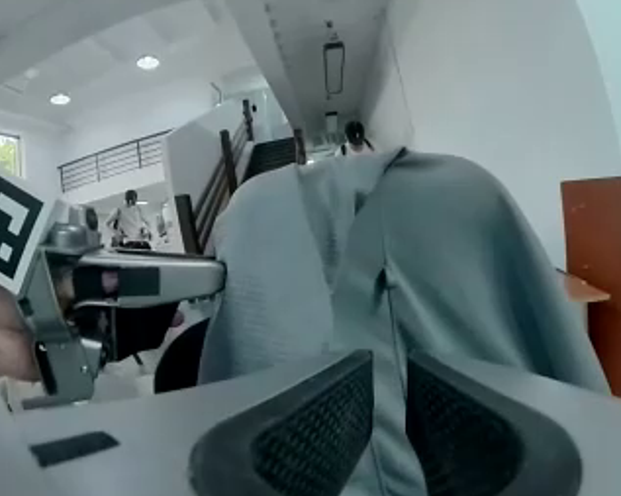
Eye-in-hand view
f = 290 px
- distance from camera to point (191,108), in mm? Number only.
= 7796
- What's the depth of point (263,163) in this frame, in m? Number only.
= 6.653
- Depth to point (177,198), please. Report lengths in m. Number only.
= 3.649
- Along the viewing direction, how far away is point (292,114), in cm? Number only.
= 471.6
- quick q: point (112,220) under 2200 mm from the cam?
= no
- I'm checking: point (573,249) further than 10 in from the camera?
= yes
